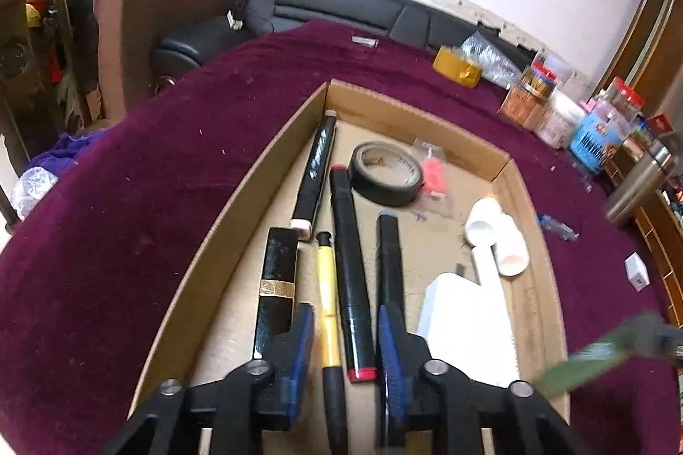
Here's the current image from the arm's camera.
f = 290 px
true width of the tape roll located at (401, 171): 5.6 cm
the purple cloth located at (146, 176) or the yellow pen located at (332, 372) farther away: the purple cloth
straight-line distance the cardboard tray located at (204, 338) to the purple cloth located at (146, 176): 12.4 cm
